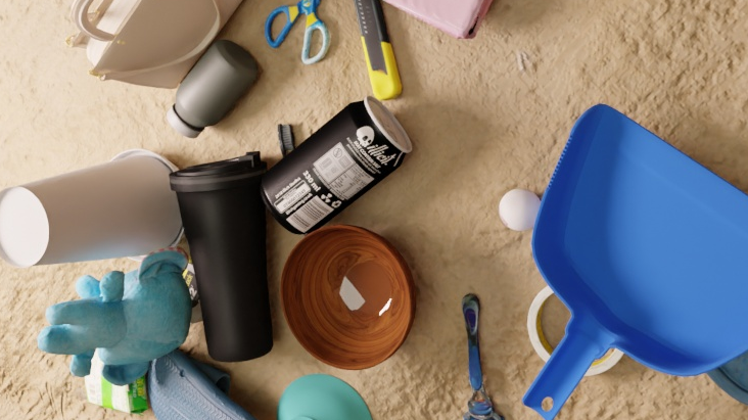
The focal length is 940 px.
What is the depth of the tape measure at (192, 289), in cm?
109.5
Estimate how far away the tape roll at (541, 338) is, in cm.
88.4
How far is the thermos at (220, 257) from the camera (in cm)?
102.0
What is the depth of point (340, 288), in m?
0.93
